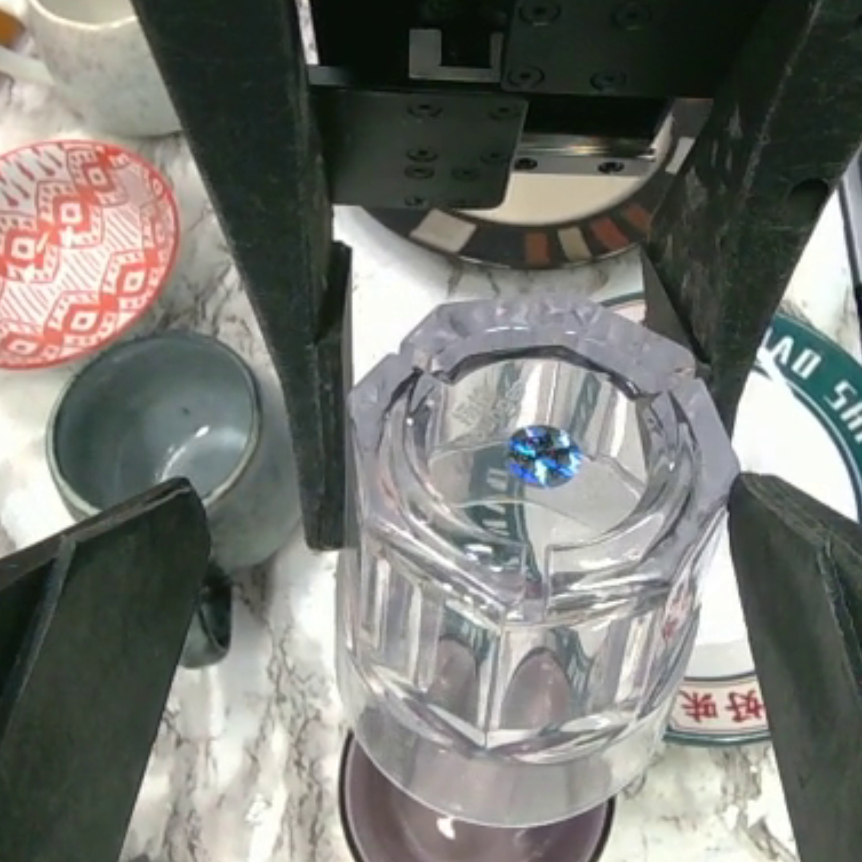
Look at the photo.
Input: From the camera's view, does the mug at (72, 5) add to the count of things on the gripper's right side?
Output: No
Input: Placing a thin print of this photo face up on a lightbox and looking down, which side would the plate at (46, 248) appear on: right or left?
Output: Left
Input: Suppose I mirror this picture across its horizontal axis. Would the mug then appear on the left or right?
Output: Left
